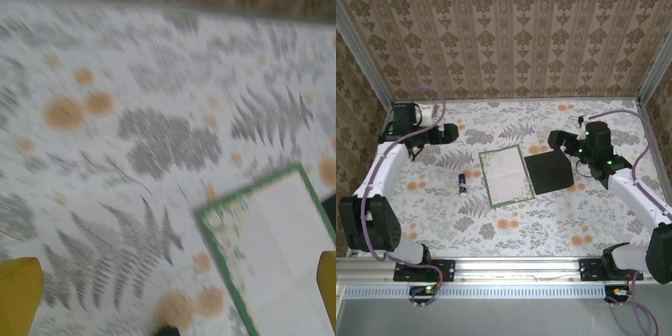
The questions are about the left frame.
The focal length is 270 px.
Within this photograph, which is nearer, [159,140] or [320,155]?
[159,140]

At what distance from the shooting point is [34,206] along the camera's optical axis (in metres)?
0.264

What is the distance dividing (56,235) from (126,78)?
0.199 metres

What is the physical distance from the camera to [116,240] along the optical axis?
0.276m

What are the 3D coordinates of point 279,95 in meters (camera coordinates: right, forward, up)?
(0.168, 0.406, 0.109)

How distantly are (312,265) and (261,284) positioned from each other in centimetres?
7.8

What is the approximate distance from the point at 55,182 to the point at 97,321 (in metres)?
0.138

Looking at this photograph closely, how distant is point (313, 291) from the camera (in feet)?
1.041

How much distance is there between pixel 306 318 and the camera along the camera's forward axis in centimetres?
30.7

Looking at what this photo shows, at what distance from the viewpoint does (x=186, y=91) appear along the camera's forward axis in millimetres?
358

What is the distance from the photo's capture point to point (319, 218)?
35.7 cm

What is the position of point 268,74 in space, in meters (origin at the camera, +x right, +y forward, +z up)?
(0.154, 0.414, 0.143)

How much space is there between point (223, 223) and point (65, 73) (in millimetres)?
252

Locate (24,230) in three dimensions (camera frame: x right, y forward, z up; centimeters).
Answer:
(-13.4, 25.5, -5.8)

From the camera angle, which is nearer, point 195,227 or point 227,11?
point 195,227

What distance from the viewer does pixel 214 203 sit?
0.319 meters

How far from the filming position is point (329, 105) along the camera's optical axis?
1.418 feet

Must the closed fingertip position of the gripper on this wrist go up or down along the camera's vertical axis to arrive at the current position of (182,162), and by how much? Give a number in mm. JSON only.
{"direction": "up", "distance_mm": 42}

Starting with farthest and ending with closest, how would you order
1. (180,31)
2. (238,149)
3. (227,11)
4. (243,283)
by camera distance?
1. (227,11)
2. (180,31)
3. (238,149)
4. (243,283)

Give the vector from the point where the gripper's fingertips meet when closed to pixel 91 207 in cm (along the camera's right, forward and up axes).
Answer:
(-8.1, 18.5, -0.6)

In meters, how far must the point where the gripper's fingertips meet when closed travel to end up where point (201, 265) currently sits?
0.213

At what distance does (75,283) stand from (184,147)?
0.614ft

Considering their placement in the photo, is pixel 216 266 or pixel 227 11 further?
pixel 227 11

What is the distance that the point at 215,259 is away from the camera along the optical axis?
0.298 metres

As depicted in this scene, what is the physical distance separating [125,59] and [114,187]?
167 mm

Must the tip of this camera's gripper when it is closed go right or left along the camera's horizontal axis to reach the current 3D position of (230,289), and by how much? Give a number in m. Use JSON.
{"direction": "right", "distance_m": 0.064}

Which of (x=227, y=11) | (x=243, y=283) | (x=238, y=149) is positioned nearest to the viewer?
(x=243, y=283)
